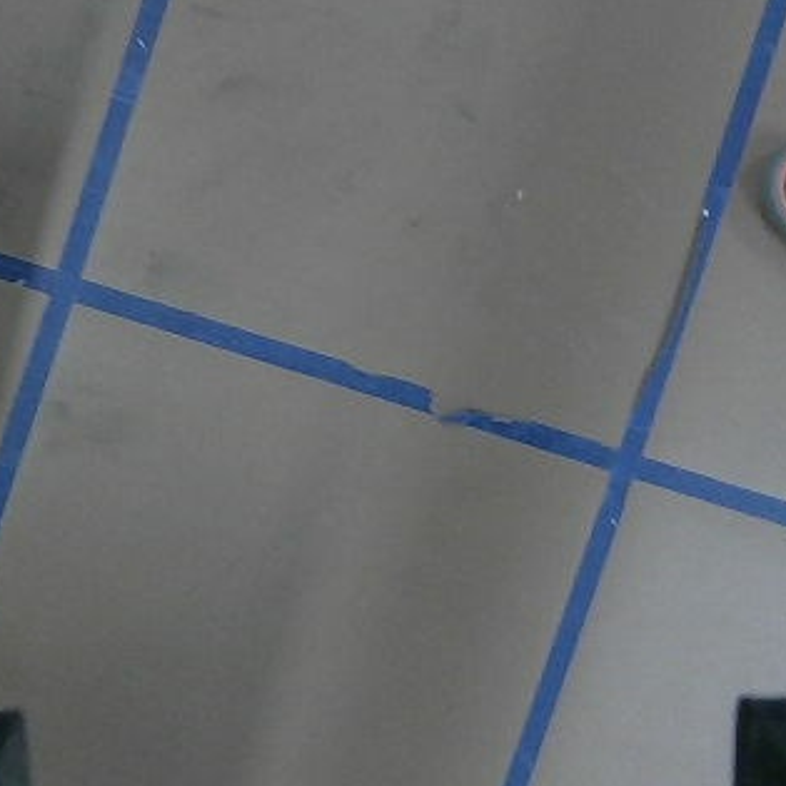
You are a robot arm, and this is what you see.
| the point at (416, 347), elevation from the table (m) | 0.00 |
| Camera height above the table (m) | 0.45 |
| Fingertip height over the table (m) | 0.30 |
